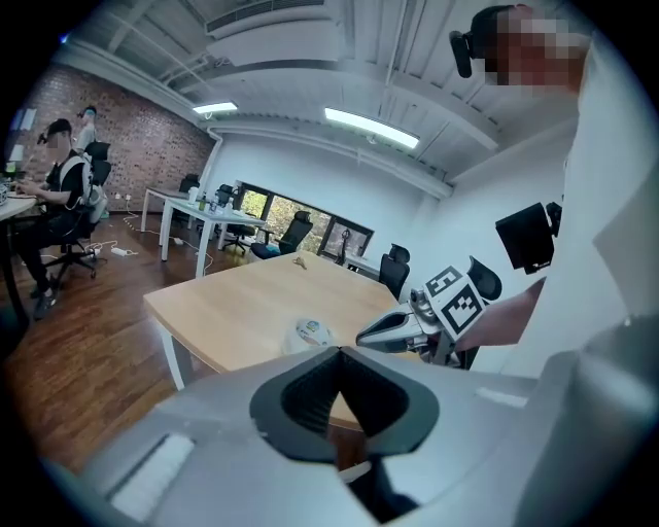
point (215, 146) depth value: 2.73 metres
lens-to-point (388, 237) distance: 2.92 metres
nearer item, point (383, 192) vs point (272, 352): Point (272, 352)
